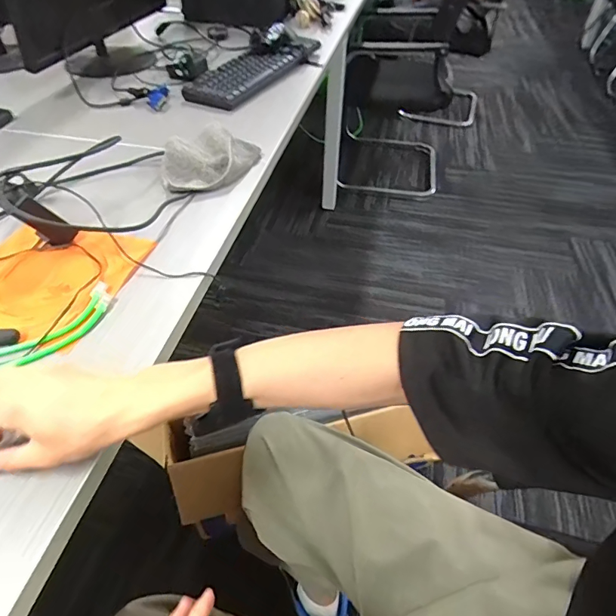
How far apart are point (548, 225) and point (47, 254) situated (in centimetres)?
187.1

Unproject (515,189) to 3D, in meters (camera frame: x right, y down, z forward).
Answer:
(0.942, -0.541, 1.970)

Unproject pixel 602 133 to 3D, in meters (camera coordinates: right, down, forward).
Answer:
(1.518, -0.902, 2.236)

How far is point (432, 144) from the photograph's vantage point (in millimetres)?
2155

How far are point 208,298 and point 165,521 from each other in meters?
0.701

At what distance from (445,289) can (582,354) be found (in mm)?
1364

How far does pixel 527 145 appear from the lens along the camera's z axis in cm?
216.3

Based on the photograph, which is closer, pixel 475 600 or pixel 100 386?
pixel 100 386

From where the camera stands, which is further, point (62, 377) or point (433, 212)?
point (433, 212)

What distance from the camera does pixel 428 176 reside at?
198.4cm

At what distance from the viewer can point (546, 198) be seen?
6.302 feet

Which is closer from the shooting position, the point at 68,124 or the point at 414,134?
the point at 68,124

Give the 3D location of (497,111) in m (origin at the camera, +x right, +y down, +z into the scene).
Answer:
(1.007, -1.043, 2.299)

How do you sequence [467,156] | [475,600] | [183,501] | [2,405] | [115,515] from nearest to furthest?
1. [2,405]
2. [475,600]
3. [183,501]
4. [115,515]
5. [467,156]

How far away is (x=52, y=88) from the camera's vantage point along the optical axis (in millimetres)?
946

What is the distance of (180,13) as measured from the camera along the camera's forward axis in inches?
52.05

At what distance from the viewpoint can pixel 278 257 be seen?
66.39 inches

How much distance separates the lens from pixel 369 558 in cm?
51.3

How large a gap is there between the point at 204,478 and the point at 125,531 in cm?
39.0

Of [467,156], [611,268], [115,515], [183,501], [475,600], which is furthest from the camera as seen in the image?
[467,156]

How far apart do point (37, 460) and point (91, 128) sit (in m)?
0.720

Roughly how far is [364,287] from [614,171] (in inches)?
59.41

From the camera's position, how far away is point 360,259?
5.541ft
